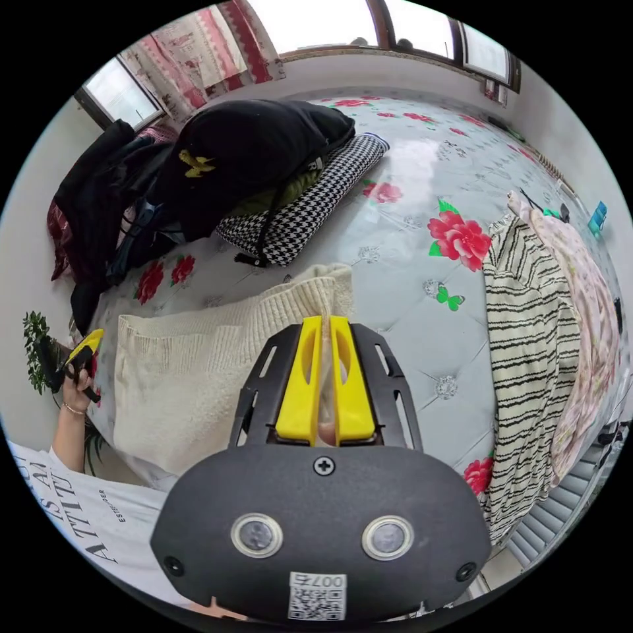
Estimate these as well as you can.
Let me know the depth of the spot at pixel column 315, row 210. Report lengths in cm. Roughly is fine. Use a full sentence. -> In camera coordinates, the spot at pixel column 315, row 210 has a depth of 33 cm.
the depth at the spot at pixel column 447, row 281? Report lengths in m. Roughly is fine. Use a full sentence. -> The distance from the camera to the spot at pixel column 447, row 281 is 0.33 m.
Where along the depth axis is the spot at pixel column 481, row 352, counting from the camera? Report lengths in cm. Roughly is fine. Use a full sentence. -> Looking through the camera, the spot at pixel column 481, row 352 is about 28 cm away.
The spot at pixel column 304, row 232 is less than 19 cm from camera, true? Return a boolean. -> False
